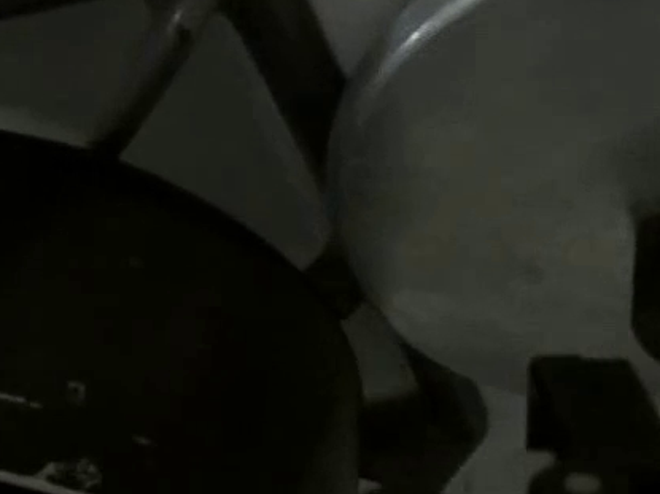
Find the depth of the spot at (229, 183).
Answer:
around 12.7 inches
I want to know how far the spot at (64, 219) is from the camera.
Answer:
around 9.5 inches
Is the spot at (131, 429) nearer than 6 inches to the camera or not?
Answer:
nope
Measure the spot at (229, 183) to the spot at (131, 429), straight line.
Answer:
around 4.5 inches
